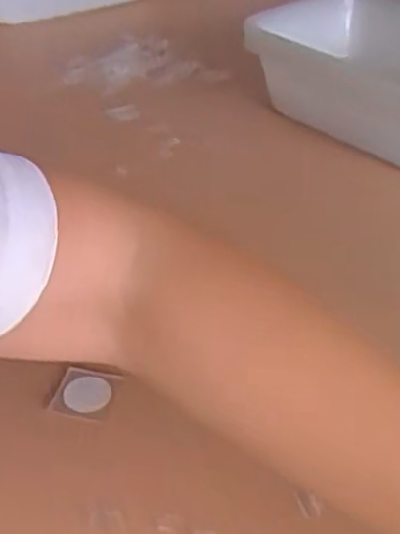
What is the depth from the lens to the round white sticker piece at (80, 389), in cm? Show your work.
Edges: (94, 369), (73, 416)
Actual size across the view ≈ 2.5 cm
Apparent size = √((94 - 73)² + (416 - 369)²) = 51 px
Focal length ≈ 700 px
Distance = focal length × actual size / apparent size = 700 × 2.5 / 51 = 34.3 cm
